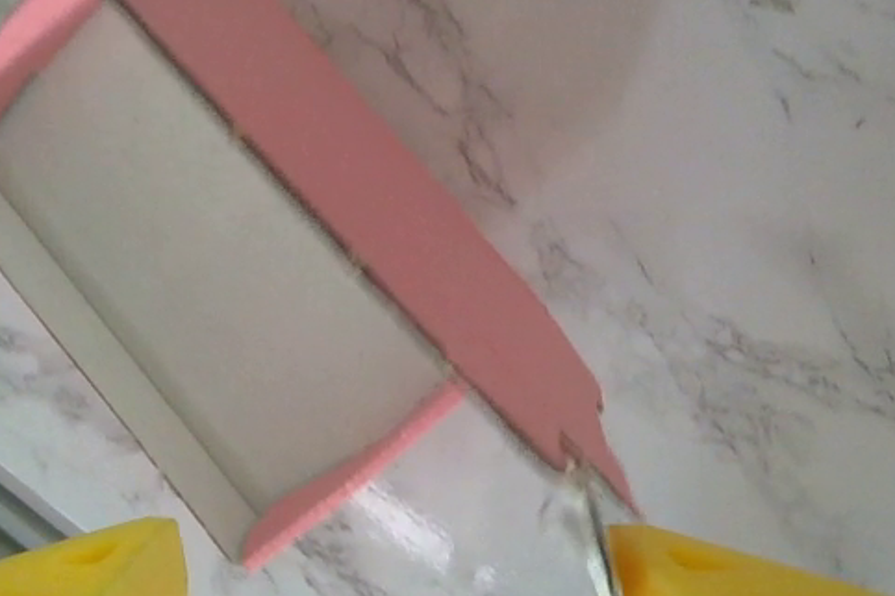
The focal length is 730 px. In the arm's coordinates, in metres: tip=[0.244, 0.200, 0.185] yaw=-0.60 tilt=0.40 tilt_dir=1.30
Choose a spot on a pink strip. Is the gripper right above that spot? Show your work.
Pink strip: pixel (63, 0)
Where the gripper would land: (460, 352)
Error right in the image ~ -0.144 m
Error up in the image ~ 0.129 m
Image right, in the arm's axes = (cos(yaw), sin(yaw)) = (cos(-0.60), sin(-0.60)) = (0.825, -0.565)
Image up, in the arm's axes = (-sin(yaw), cos(yaw)) = (0.565, 0.825)
Move = error right * image right + error up * image up = -0.144 * (0.825, -0.565) + 0.129 * (0.565, 0.825) = (-0.046, 0.188) m
Target = tip + move = (0.244, 0.200) + (-0.046, 0.188) = (0.198, 0.388) m
Length of the move = sqrt((-0.046)**2 + 0.188**2) = 0.194 m
Lined up (within 0.02 m)? 0.194 >= 0.02, so no
